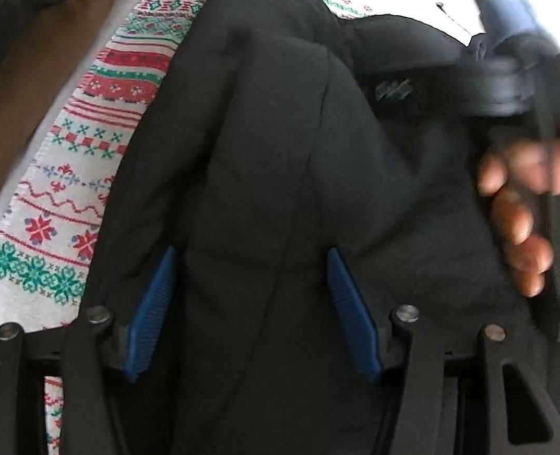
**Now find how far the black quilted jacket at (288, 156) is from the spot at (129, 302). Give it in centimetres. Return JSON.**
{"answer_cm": 7.4}

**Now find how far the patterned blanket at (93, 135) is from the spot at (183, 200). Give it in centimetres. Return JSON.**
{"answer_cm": 8.5}

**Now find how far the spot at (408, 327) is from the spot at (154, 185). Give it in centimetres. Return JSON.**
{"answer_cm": 10.0}

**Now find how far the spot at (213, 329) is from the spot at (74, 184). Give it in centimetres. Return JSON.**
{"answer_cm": 10.8}

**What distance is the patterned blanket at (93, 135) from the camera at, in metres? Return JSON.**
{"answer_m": 0.154}

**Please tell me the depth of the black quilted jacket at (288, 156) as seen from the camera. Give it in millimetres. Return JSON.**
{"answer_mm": 116}

